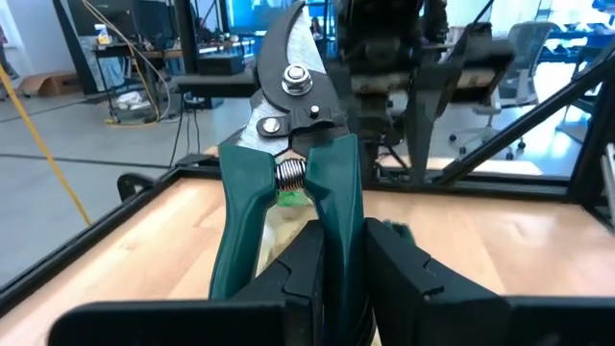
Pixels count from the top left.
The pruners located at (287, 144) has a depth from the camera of 11.5 centimeters.
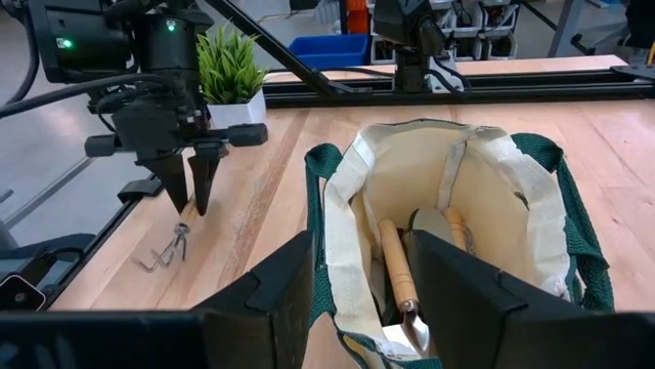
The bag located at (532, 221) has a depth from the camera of 18.3 centimeters.
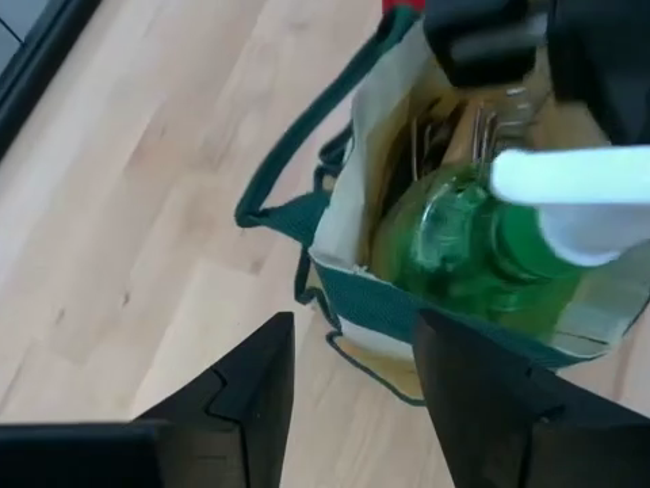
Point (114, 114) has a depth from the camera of 36.9 centimeters.
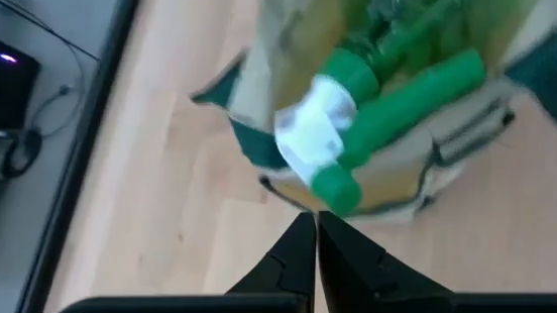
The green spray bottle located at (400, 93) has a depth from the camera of 12.7 centimeters.
